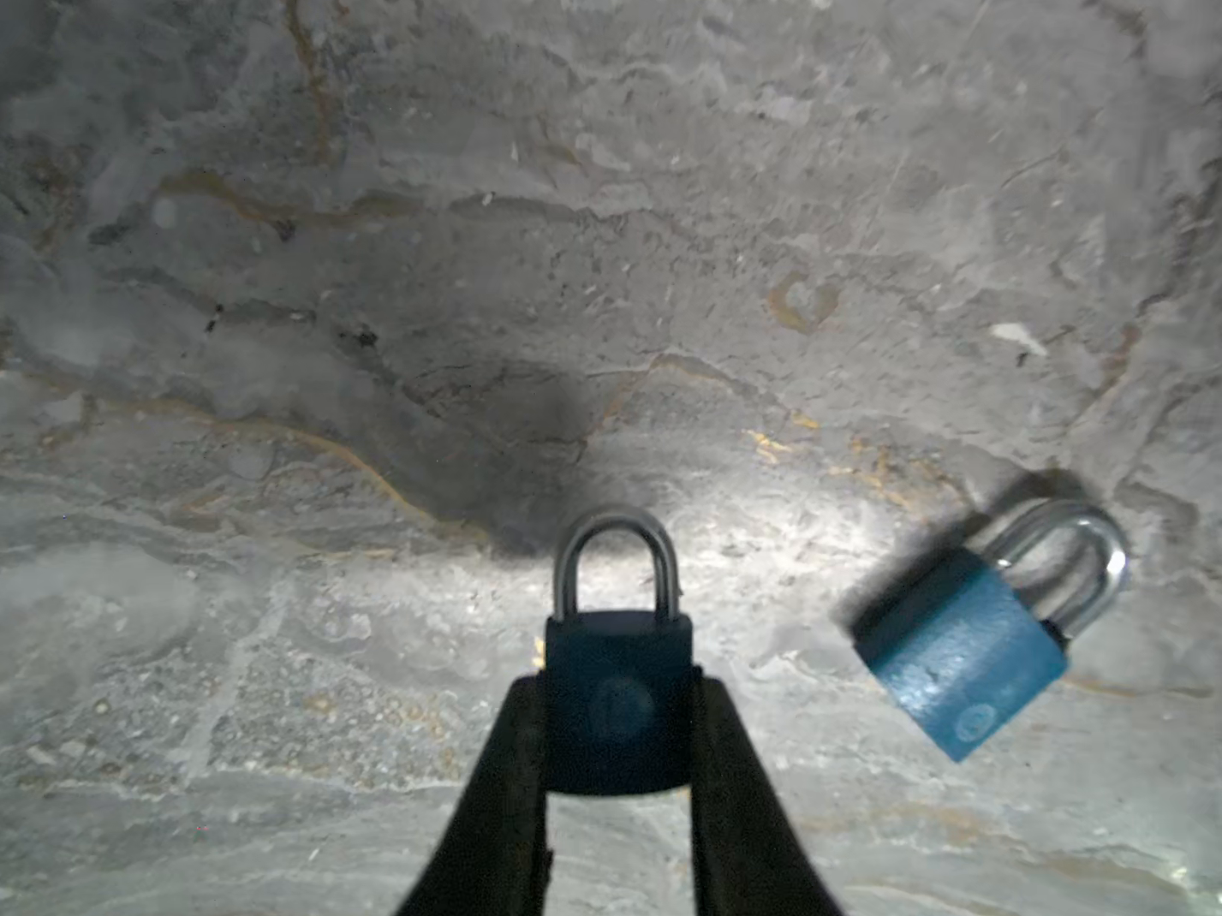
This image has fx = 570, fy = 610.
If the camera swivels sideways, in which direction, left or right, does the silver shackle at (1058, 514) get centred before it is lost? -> right
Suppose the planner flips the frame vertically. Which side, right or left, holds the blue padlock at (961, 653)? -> right
